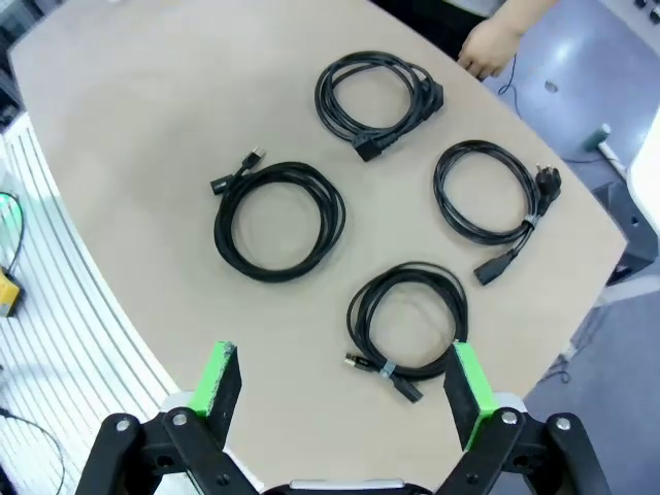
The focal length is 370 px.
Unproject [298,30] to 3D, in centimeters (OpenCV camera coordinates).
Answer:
(-5.4, -36.3, 52.3)

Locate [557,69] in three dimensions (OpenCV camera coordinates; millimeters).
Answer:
(1290, -1057, 1652)

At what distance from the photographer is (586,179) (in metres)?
1.469

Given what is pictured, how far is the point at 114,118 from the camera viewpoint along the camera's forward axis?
0.483m

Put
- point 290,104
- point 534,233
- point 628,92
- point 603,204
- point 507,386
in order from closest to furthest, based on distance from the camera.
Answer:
1. point 507,386
2. point 534,233
3. point 290,104
4. point 603,204
5. point 628,92

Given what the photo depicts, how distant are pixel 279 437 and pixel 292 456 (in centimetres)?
2.6

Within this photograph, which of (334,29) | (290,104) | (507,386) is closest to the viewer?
(507,386)

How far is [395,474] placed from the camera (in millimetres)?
371

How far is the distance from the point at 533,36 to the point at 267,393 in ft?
7.749

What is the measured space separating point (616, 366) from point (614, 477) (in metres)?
0.553

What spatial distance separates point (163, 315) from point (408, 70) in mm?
456

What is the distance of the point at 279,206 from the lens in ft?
1.471

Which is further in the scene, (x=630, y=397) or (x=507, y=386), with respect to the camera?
(x=630, y=397)

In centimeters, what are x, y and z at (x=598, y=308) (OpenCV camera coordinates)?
(115.6, 23.5, 130.1)

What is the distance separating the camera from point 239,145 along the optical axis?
0.469 m

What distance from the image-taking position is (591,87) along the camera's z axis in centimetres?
162.8

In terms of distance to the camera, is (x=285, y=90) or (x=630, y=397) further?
(x=630, y=397)

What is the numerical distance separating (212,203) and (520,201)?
40.6 centimetres

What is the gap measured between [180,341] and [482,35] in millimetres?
655

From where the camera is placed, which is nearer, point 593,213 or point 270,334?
point 270,334

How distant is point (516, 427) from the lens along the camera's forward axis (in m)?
0.083

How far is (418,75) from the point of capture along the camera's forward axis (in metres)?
0.502

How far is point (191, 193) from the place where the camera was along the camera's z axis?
1.484ft
